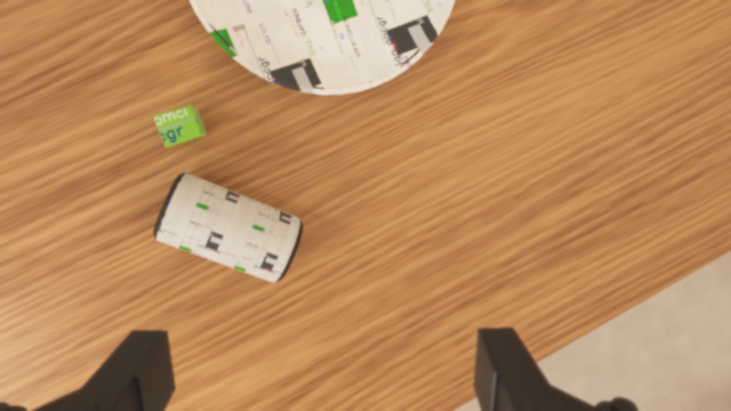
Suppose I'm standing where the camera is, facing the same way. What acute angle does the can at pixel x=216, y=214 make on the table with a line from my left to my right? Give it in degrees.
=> Approximately 24 deg.
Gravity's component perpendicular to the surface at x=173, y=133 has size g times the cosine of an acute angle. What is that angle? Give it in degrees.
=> Approximately 0 deg.
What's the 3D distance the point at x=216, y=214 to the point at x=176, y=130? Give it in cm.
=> Approximately 7.8 centimeters.
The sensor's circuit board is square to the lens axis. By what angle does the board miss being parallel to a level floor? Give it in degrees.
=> Approximately 15 deg.
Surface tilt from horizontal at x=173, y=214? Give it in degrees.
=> Approximately 0 deg.
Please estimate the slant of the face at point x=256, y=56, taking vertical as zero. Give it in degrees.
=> Approximately 59 deg.
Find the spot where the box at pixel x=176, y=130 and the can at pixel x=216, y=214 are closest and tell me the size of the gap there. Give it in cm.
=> Approximately 2.6 centimeters.
